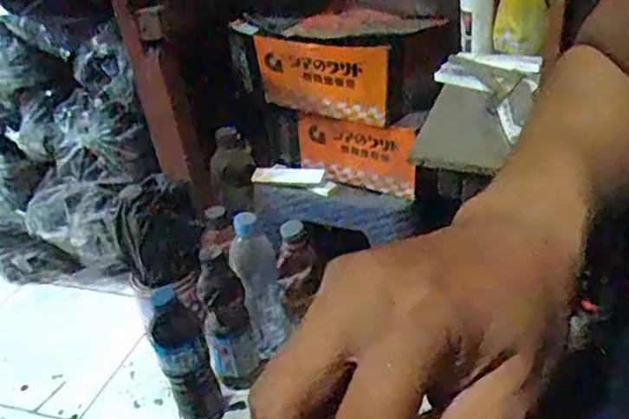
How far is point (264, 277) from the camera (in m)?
0.91
